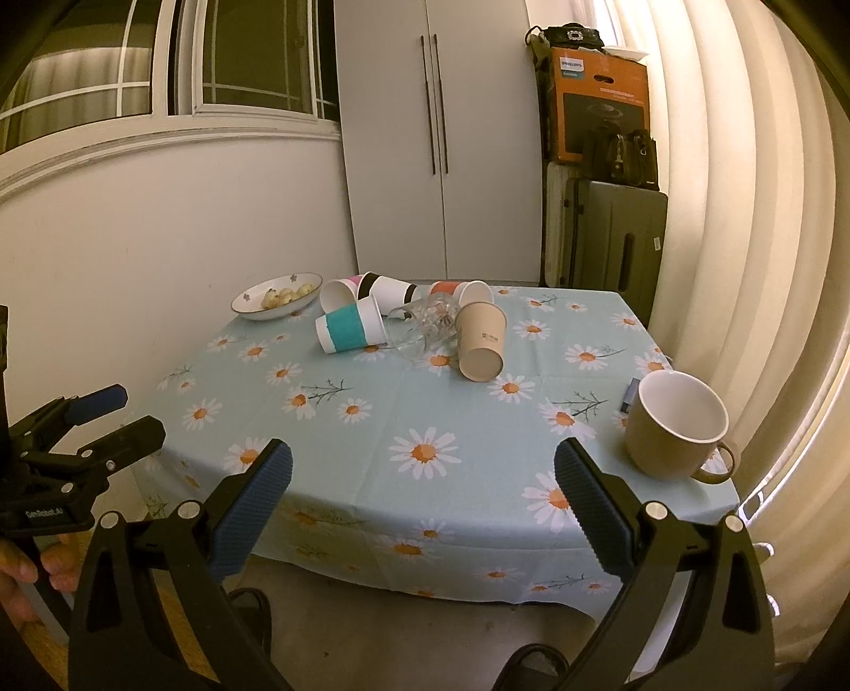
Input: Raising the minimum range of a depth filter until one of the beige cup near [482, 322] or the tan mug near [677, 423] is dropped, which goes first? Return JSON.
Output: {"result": "the tan mug"}
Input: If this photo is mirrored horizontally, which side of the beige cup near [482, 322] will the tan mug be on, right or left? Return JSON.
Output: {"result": "left"}
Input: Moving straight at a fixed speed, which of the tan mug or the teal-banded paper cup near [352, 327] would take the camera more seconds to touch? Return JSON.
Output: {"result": "the teal-banded paper cup"}
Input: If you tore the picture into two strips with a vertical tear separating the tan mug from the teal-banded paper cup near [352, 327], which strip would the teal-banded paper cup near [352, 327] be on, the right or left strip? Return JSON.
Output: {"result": "left"}
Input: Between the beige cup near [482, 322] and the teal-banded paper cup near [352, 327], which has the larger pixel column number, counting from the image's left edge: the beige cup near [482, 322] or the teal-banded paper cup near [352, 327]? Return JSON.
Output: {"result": "the beige cup"}
